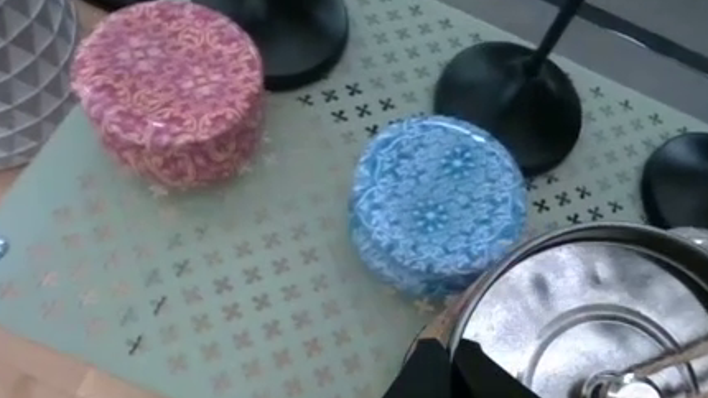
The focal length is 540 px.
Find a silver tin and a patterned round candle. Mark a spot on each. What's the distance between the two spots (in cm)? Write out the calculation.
Silver tin: pixel (606, 293), depth ~ 12.9 cm
Patterned round candle: pixel (167, 73), depth ~ 18.0 cm
Difference across the image ~ 14.8 cm
Depth difference = 18.0 - 12.9 = 5.1 cm
Distance = sqrt(difference across the image**2 + depth difference**2) = sqrt(14.8**2 + 5.1**2) = 15.7 cm
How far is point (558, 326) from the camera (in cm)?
12.5
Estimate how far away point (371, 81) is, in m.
0.242
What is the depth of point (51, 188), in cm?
20.3
